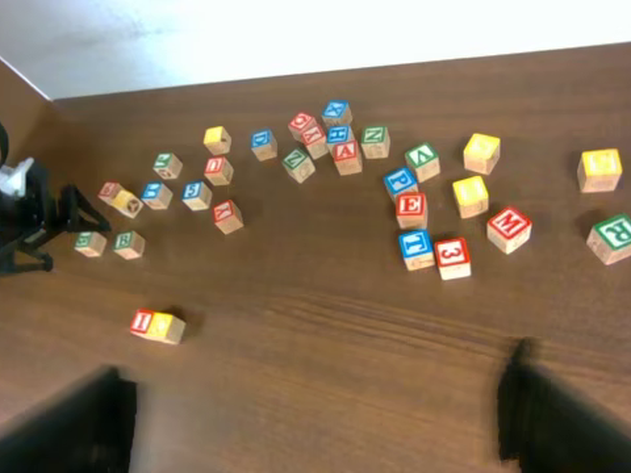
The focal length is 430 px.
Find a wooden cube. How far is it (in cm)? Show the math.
Location: (510, 224)
Edges: (495, 243), (524, 214)
Span in pixels = √((524 - 495)² + (243 - 214)²) = 41 px
Physical span ≈ 4.0 cm
Distance = focal length · physical span / span in pixels = 430 · 4.0 / 41 = 42.0 cm
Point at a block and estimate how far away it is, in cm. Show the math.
Location: (618, 237)
Edges: (602, 222), (630, 255)
Span in pixels = √((630 - 602)² + (255 - 222)²) = 43 px
Physical span ≈ 3.9 cm
Distance = focal length · physical span / span in pixels = 430 · 3.9 / 43 = 39.0 cm
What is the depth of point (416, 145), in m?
0.561
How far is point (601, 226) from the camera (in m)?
0.396
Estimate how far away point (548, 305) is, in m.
0.407
